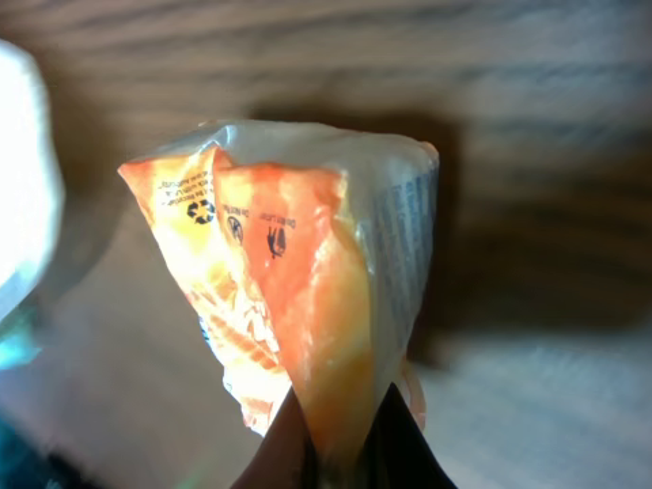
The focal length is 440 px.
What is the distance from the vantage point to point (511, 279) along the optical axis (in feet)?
0.27

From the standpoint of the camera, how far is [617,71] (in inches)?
2.28

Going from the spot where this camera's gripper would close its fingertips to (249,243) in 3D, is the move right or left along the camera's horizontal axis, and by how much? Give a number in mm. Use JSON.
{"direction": "left", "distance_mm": 19}

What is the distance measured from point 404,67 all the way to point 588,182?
36 mm

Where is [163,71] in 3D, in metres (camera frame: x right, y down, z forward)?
(-0.040, -0.043, 0.113)

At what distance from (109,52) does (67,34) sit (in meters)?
0.02

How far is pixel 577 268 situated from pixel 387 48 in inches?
2.00

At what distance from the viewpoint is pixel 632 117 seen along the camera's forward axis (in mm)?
59

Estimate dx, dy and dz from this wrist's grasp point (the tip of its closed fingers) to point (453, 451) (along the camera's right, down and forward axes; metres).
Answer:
(0.027, 0.021, 0.021)

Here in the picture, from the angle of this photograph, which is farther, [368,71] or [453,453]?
[453,453]

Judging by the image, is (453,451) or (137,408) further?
(137,408)

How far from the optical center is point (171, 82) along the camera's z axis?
0.11 meters

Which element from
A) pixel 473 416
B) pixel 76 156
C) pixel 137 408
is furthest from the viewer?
pixel 137 408

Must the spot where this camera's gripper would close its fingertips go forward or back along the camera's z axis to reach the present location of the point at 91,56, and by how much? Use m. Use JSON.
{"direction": "forward", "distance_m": 0.033}

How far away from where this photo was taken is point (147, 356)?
0.686ft

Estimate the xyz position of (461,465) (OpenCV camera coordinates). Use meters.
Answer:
(0.037, 0.060, 0.116)

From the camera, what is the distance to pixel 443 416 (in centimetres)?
11.1

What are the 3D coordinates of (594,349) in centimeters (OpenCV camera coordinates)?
(5.0, 2.0, 7.9)

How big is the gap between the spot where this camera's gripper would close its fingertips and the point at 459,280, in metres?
0.03

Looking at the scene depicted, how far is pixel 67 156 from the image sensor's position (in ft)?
0.54

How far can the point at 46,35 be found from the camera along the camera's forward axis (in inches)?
5.32

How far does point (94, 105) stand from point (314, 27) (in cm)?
8.8

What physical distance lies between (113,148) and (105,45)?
32 millimetres

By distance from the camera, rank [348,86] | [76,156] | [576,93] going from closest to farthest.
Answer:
[576,93] → [348,86] → [76,156]

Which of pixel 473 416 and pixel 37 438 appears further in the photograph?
pixel 37 438

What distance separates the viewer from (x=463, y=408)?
106mm

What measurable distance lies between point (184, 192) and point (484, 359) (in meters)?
0.07
